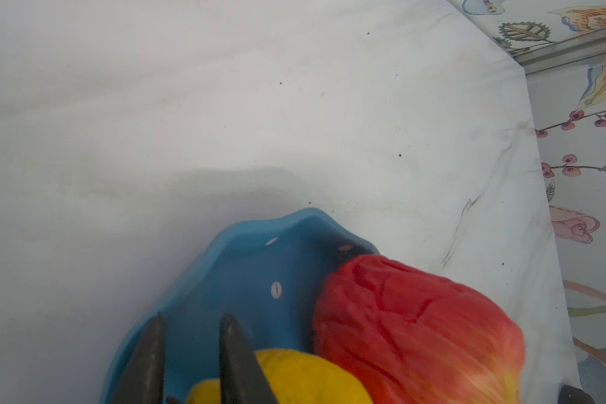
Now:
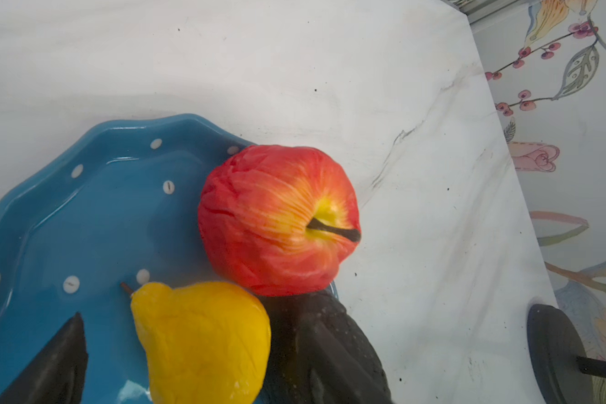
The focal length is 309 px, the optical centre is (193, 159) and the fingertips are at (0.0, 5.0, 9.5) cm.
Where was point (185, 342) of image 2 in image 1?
out of view
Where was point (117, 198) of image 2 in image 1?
[227, 308]
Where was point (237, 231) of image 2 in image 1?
[401, 401]
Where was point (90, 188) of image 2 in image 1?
[203, 298]
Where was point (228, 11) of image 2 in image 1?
[326, 61]
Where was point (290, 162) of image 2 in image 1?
[473, 326]
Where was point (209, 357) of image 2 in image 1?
out of view
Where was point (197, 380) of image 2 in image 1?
out of view
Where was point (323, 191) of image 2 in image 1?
[509, 368]
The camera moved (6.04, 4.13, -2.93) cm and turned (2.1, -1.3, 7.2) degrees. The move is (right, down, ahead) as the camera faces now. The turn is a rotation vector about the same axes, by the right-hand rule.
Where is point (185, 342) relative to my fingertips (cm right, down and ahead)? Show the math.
In image 1: out of view, so can't triangulate
Depth by eye ≈ 10.9 cm
Right of the camera ≈ -0.3 cm
Down from the camera ≈ 6.1 cm
From the fingertips = (right, down, depth) − fingertips = (-0.3, 6.1, 10.9) − (0.0, 5.0, 9.5) = (-0.3, 1.1, 1.4) cm
Is that point where the fingertips would close? maybe
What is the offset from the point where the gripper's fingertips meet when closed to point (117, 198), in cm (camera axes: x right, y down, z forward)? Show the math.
In image 1: (227, 308)
Lens distortion: small
Without the rotation = (227, 308) rotated by (-2.1, 1.3, -7.2) degrees = (254, 317)
Parallax in x = 254 − 117 = 137 px
Pixels from centre = 254 − 193 = 61 px
Depth = (focal length × move right − pixels from centre × move ahead) / parallax = (309 × 6.04 − 61 × (-2.93)) / 137 = (1866.36 − (-178.73)) / 137 = 2045.09 / 137 = 14.9 cm
Right of the camera = (x − centre x) × depth / focal length = (117 − 193) × 14.9 / 309 = -3.7 cm
Down from the camera = (y − centre y) × depth / focal length = (198 − 159) × 14.9 / 309 = 1.9 cm
From the fingertips = (right, down, depth) − fingertips = (-3.7, 1.9, 14.9) − (0.0, 5.0, 9.5) = (-3.7, -3.1, 5.4) cm
Is that point where the fingertips would close? no
